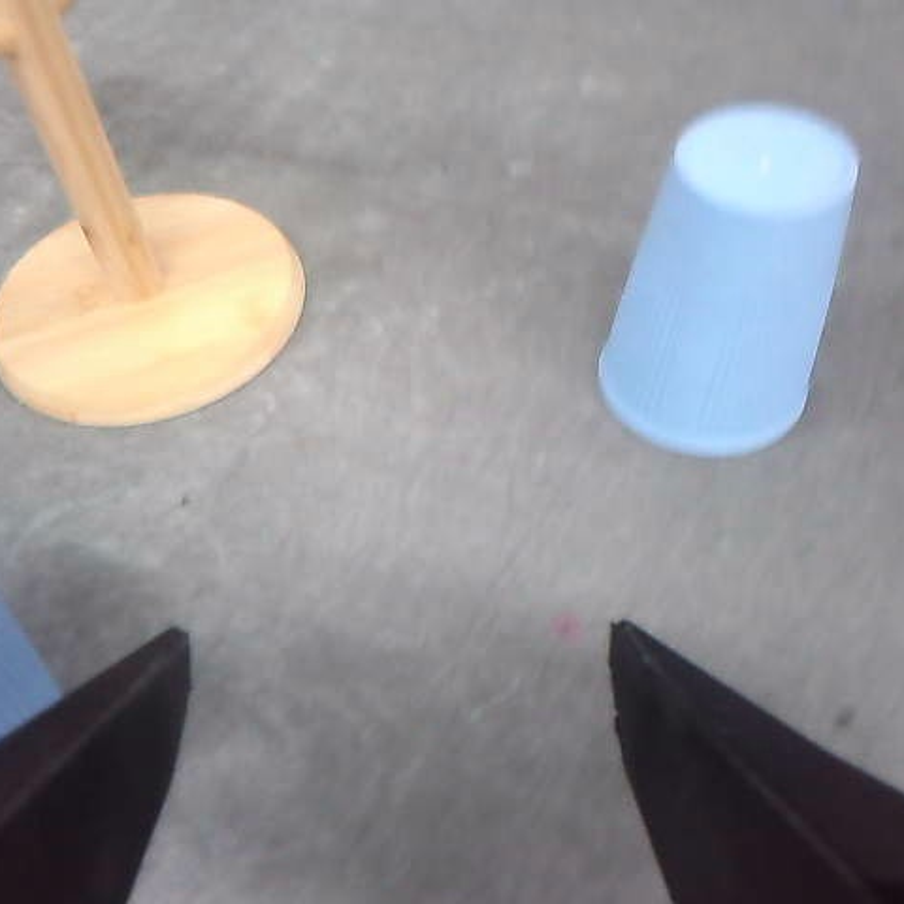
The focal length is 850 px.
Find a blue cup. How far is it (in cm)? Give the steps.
Location: (709, 356)
Edge pixels: (685, 451), (769, 107)
Apparent size = √((769 - 685)² + (451 - 107)²) = 354 px
True size ≈ 12.7 cm
Distance from the camera = focal length · true size / apparent size = 850 · 12.7 / 354 = 30.5 cm
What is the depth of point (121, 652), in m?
0.310
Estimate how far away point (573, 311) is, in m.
0.394
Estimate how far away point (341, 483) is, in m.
0.347
